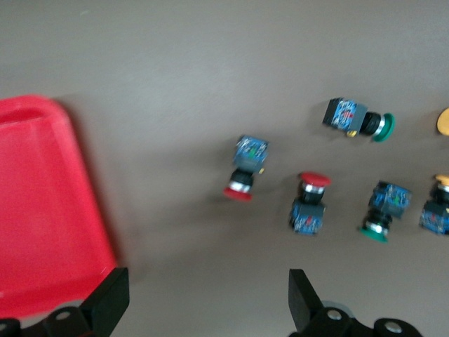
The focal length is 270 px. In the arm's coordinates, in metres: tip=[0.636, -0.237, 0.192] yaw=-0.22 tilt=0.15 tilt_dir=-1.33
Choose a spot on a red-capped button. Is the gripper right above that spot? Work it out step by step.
Red-capped button: at (312, 178)
Going straight down, the gripper lands at: (208, 184)
Gap right in the image ≈ 0.132 m
Gap up in the image ≈ 0.010 m
Image right, in the arm's axes = (cos(yaw), sin(yaw)) = (cos(-0.22), sin(-0.22)) = (0.976, -0.218)
Image up, in the arm's axes = (-sin(yaw), cos(yaw)) = (0.218, 0.976)
Move = gap right · image right + gap up · image up = 0.132 · (0.976, -0.218) + 0.010 · (0.218, 0.976) = (0.131, -0.019) m
Goal = tip + move = (0.636, -0.237) + (0.131, -0.019) = (0.767, -0.256) m
Distance to move = √(0.131² + (-0.019)²) = 0.132 m
Lined up (within 0.02 m)? 0.132 ≥ 0.02, so no
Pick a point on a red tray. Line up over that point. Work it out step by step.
Red tray: at (57, 255)
Going straight down, the gripper lands at: (208, 184)
Gap right in the image ≈ -0.208 m
Gap up in the image ≈ -0.093 m
Image right, in the arm's axes = (cos(yaw), sin(yaw)) = (cos(-0.22), sin(-0.22)) = (0.976, -0.218)
Image up, in the arm's axes = (-sin(yaw), cos(yaw)) = (0.218, 0.976)
Move = gap right · image right + gap up · image up = -0.208 · (0.976, -0.218) + (-0.093) · (0.218, 0.976) = (-0.223, -0.045) m
Goal = tip + move = (0.636, -0.237) + (-0.223, -0.045) = (0.413, -0.282) m
Distance to move = √((-0.223)² + (-0.045)²) = 0.227 m
Lined up to begin with (within 0.02 m)? 0.227 ≥ 0.02, so no
